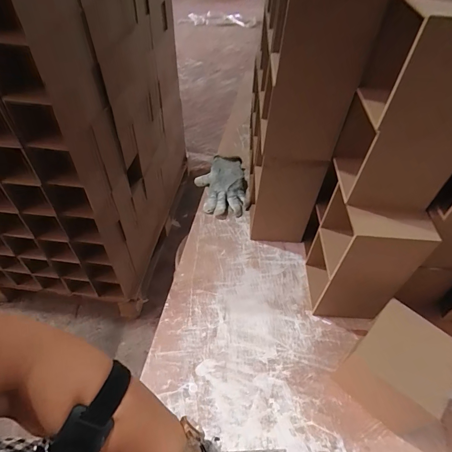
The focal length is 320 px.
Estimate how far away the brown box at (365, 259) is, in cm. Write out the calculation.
Endpoints: (313, 313), (426, 215)
True span ≈ 24.2 cm
Span in the image = √((426 − 313)² + (313 − 215)²) = 150 px
Distance from the camera = focal length × true span ÷ span in the image = 320 × 24.2 ÷ 150 = 51.6 cm
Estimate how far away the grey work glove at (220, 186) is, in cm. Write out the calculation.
Endpoints: (218, 155), (218, 217)
True span ≈ 14.9 cm
Span in the image = 217 − 155 = 62 px
Distance from the camera = focal length × true span ÷ span in the image = 320 × 14.9 ÷ 62 = 76.9 cm
